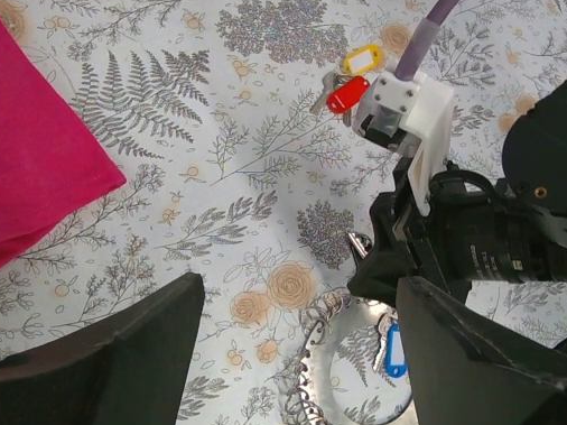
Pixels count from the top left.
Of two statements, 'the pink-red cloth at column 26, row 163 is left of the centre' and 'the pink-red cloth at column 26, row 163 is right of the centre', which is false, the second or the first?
the second

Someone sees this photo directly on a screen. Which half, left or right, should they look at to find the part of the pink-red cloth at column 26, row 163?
left

